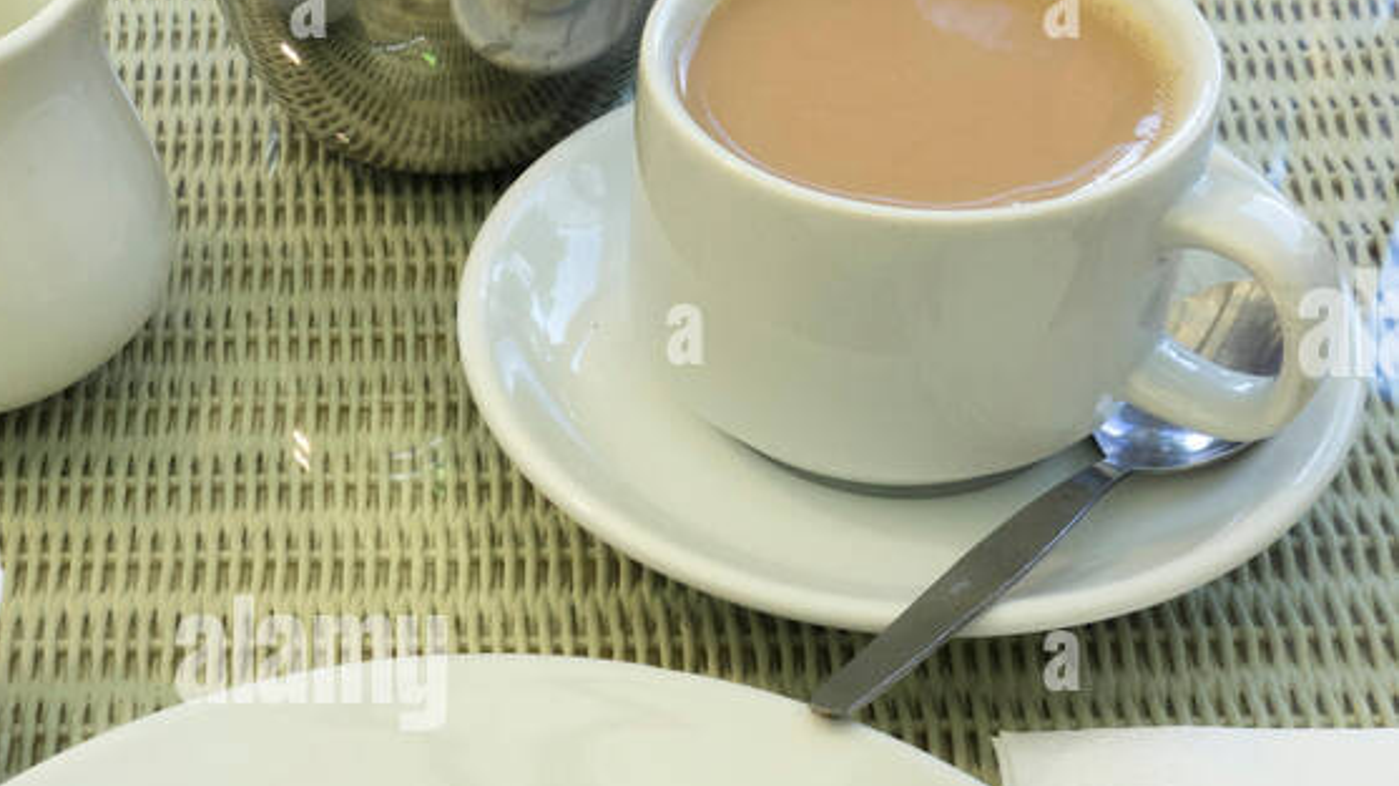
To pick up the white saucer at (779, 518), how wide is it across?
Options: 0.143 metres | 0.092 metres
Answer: 0.143 metres
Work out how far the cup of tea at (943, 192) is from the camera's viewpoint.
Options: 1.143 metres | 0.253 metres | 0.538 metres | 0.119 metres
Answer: 0.538 metres
